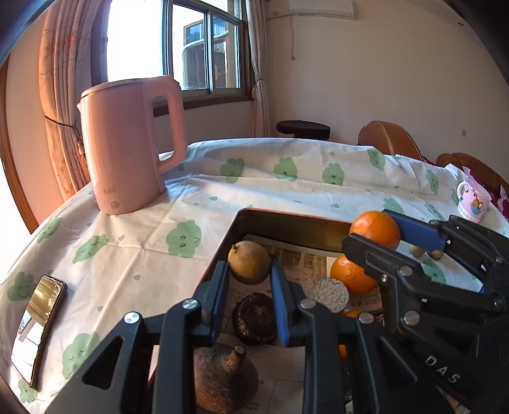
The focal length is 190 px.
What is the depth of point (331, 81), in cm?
175.2
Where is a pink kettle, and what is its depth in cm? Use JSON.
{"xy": [126, 168], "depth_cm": 25.0}
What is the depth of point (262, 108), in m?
2.002
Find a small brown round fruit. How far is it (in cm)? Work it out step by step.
Position in the image: (248, 259)
Endpoints: (248, 240), (248, 284)
Apparent size = 284 - 240 = 44 px
True size ≈ 2.7 cm
Distance = focal length * true size / apparent size = 190 * 2.7 / 44 = 11.7 cm
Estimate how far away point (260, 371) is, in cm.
10.7
